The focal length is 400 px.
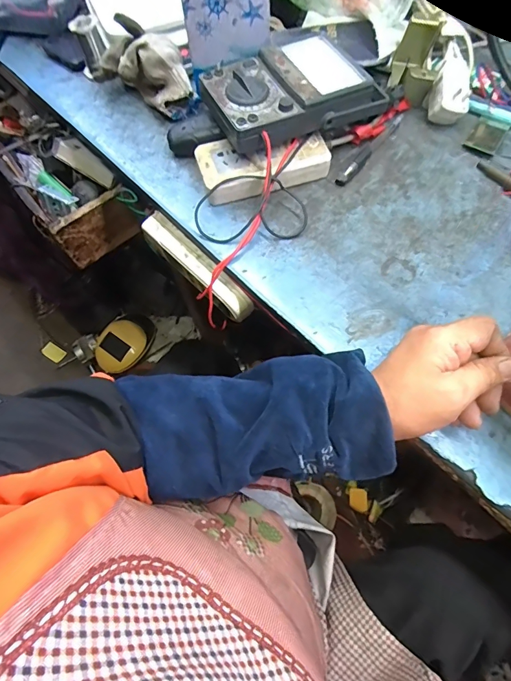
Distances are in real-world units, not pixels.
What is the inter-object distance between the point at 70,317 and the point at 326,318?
106.1cm

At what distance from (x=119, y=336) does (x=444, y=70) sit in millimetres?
963

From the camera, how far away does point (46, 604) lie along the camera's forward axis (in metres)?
0.167

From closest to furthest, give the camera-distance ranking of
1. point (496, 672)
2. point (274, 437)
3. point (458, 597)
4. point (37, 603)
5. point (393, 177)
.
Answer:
point (37, 603)
point (274, 437)
point (458, 597)
point (393, 177)
point (496, 672)

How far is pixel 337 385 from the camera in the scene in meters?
0.318

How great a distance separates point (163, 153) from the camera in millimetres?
505

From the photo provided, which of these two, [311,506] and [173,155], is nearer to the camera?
[173,155]

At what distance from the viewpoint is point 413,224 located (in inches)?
17.60

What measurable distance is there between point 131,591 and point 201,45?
55.0cm

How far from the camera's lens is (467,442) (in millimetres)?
354

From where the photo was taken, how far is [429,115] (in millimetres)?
496

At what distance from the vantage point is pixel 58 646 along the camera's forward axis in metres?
0.158

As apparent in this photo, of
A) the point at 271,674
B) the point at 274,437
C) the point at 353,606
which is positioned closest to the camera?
the point at 271,674

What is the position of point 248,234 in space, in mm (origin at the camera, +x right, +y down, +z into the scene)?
(-8, -118, 438)

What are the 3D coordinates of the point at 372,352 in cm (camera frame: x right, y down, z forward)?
(11.6, 1.2, 39.2)

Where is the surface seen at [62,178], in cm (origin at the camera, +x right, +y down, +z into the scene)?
(-30.0, -25.2, 61.5)

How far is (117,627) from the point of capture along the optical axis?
17.9 cm

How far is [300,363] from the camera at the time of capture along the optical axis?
34.4 centimetres

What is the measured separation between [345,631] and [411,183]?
50.5 cm

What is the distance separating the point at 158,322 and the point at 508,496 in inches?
39.95

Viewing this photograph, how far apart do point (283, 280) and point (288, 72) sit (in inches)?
9.04

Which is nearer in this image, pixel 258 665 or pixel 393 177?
pixel 258 665

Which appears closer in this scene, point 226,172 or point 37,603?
point 37,603
